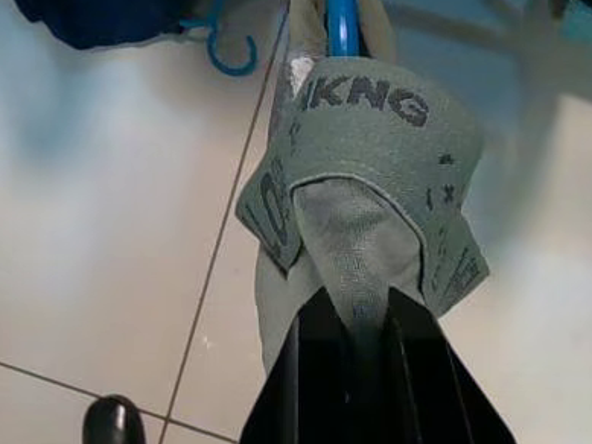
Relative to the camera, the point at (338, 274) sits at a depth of 0.112 meters.
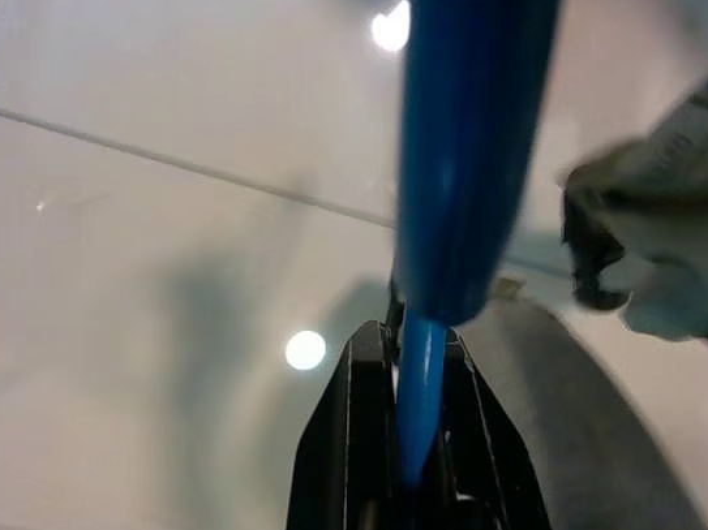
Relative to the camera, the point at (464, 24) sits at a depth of 0.084 meters.
